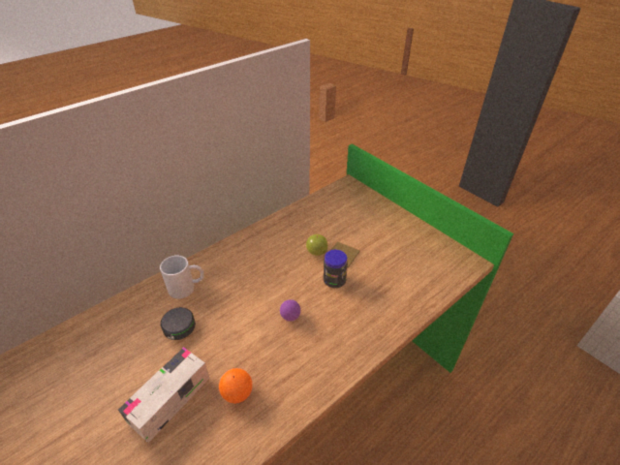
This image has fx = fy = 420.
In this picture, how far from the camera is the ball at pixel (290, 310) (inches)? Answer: 43.1 inches
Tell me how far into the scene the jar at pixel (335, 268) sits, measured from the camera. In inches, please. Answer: 45.6 inches
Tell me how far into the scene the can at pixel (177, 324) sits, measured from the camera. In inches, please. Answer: 42.6 inches
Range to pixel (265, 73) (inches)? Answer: 57.2 inches
